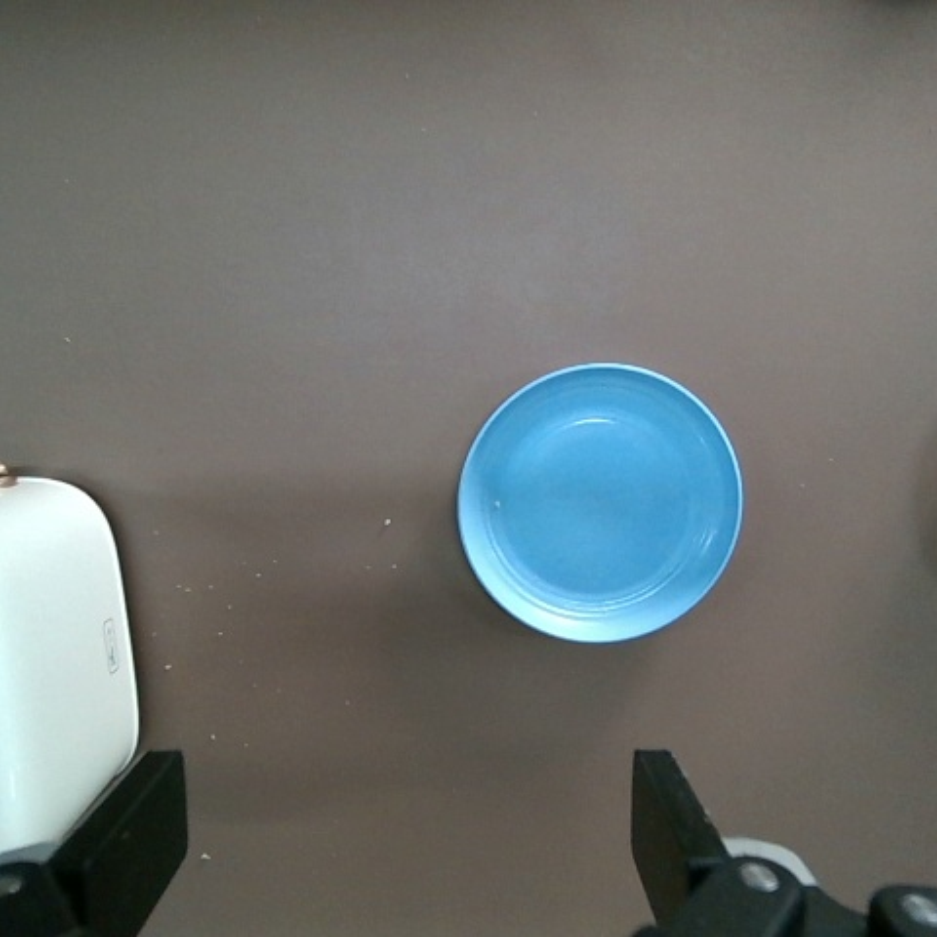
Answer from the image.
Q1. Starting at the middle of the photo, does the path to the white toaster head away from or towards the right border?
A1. away from

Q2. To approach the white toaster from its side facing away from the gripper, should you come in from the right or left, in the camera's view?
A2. left

